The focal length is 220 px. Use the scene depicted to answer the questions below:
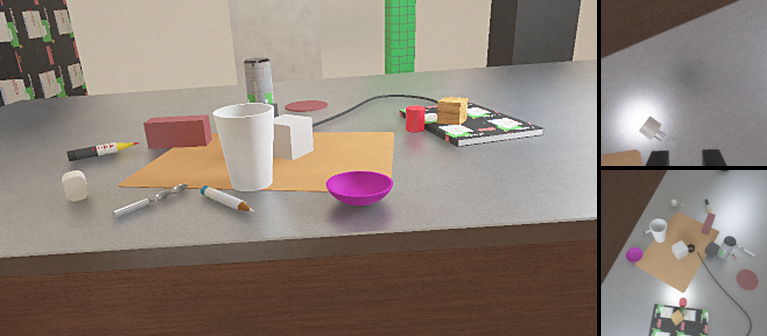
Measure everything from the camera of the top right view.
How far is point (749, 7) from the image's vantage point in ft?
1.261

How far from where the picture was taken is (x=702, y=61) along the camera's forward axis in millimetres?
395

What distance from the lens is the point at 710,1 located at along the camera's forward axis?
1.137m

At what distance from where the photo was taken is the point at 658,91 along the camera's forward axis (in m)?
0.402

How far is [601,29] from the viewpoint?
1.163 metres

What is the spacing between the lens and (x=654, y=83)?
401mm

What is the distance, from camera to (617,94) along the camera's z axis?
0.404 meters

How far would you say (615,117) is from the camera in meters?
0.408

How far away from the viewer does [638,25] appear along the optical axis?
1.157 metres
